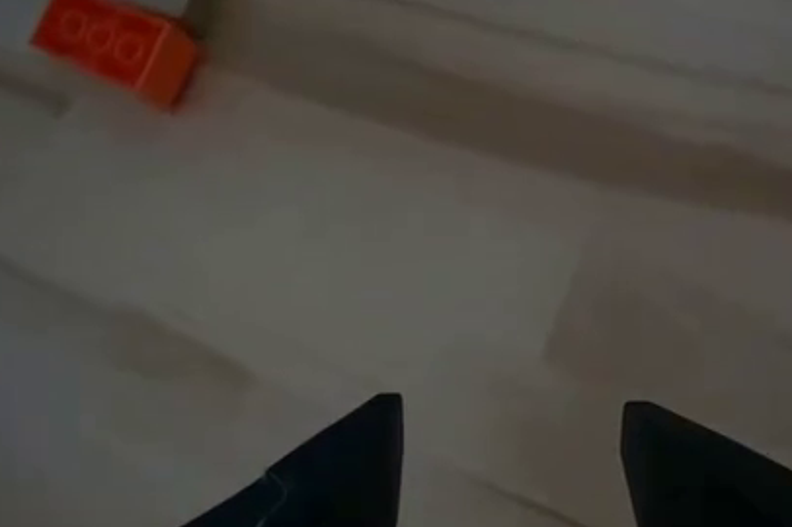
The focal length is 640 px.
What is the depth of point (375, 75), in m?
0.255
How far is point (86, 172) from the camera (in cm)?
28.3
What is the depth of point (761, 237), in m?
0.215
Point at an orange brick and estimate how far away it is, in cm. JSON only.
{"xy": [114, 40], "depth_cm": 26.1}
